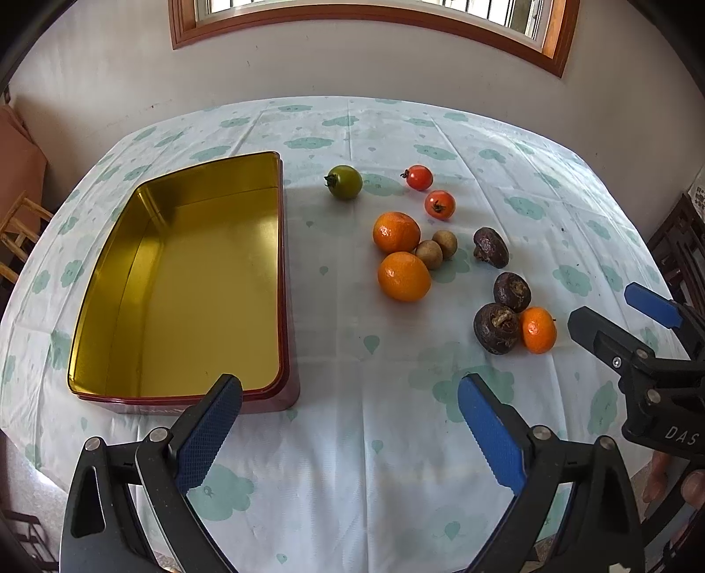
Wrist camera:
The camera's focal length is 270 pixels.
- How far away from the viewer does the point at (433, 295) sit in m?
= 0.215
- How far does the point at (352, 73) lie from the point of view of this shot in m?
= 0.728
- Let me know the depth of the point at (499, 132). Give it in m.
= 0.450
- Which sits in front relative to the camera, the point at (133, 187) or the point at (461, 97)?
= point at (133, 187)
